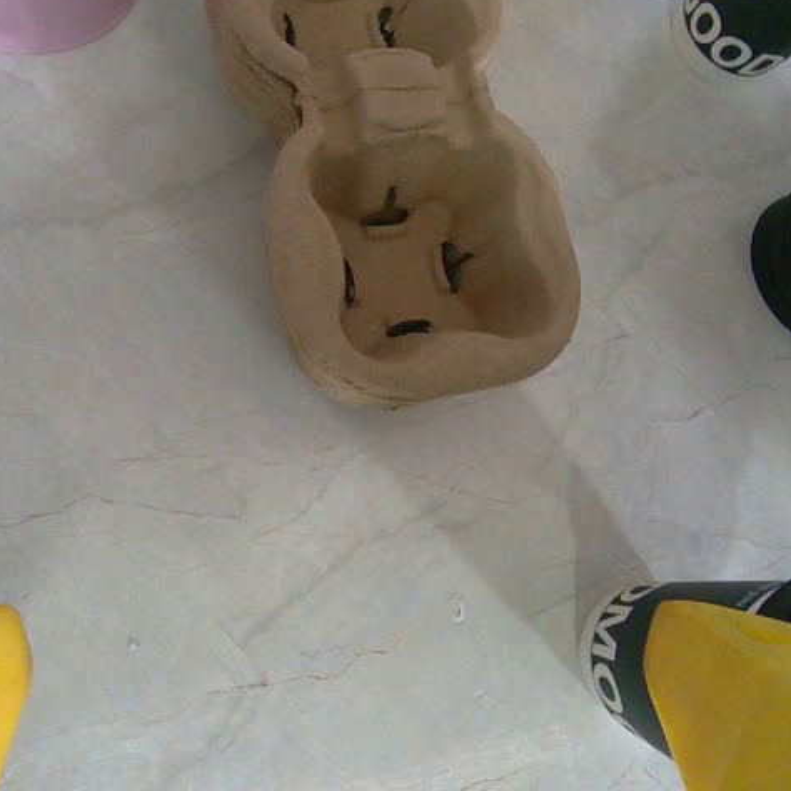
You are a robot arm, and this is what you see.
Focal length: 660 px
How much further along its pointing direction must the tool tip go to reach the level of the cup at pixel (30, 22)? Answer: ~0.246m
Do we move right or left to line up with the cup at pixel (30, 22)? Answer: left
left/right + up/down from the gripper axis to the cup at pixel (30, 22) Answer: left 0.127m, up 0.093m
